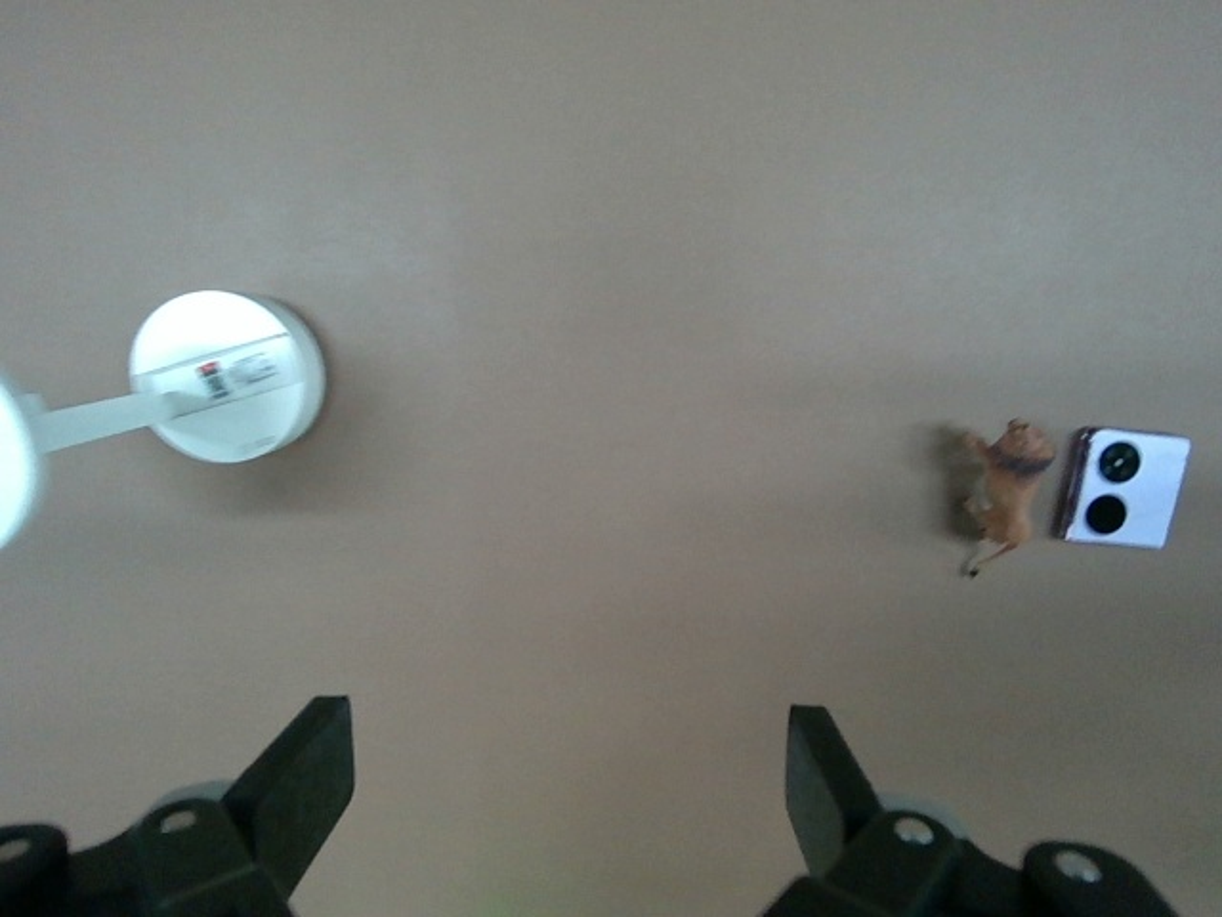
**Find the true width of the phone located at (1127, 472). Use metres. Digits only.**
0.083

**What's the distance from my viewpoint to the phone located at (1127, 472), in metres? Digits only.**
0.541

